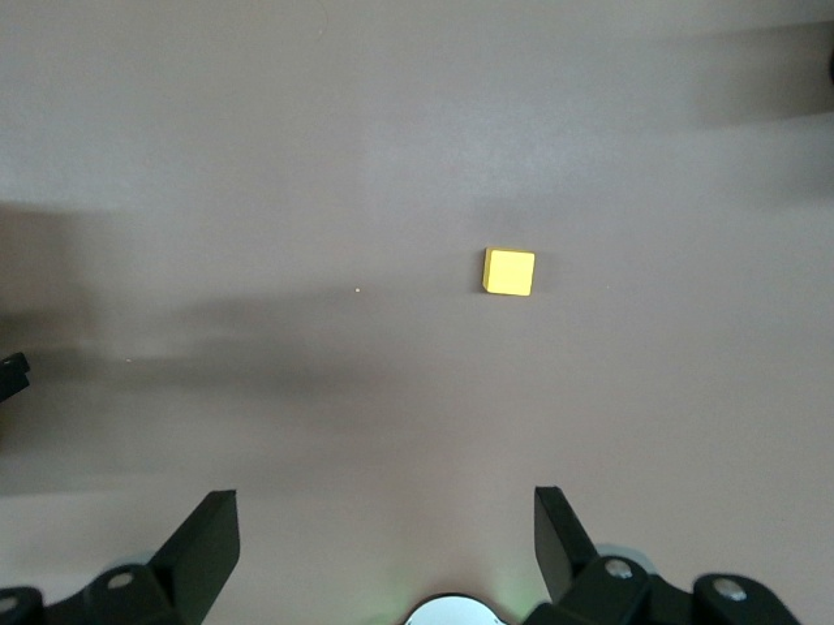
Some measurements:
Q1. Can you tell me the distance from the gripper's fingers to the block at (511, 272) in mm? Answer in a sentence.
A1. From the end effector fingertips to the block at (511, 272) it is 444 millimetres.

